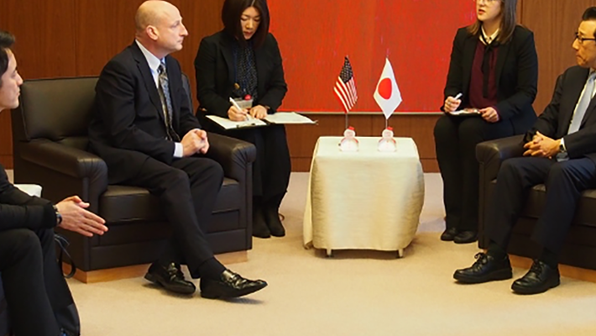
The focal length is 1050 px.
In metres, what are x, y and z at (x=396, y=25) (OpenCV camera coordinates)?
(0.69, -1.00, 7.39)

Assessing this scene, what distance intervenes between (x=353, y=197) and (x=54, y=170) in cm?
150

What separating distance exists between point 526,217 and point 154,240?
1.80 m

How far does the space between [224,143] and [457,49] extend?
1.54 metres

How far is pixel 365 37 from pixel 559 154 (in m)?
2.56

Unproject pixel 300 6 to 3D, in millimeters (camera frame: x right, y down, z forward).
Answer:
(21, -1133, 7375)

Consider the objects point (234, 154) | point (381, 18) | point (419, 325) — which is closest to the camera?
point (419, 325)

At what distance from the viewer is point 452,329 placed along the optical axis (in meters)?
4.28

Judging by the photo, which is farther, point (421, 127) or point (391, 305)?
point (421, 127)

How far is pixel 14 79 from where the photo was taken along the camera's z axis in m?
3.73

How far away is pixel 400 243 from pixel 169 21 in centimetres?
161

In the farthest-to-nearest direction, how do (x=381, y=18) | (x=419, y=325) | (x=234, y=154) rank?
(x=381, y=18), (x=234, y=154), (x=419, y=325)

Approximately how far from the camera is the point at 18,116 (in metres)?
5.21

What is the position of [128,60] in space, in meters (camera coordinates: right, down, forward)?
(-0.82, -0.52, 5.09)

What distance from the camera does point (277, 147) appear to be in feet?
19.7

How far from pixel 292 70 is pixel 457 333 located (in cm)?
357

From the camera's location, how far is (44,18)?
7.44 m

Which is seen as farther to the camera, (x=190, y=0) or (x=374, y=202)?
(x=190, y=0)

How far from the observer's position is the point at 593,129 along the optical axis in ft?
16.6

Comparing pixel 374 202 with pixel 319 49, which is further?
pixel 319 49

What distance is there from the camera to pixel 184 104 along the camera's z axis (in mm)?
5449

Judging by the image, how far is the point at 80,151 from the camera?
16.1 feet

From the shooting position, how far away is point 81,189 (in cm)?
476
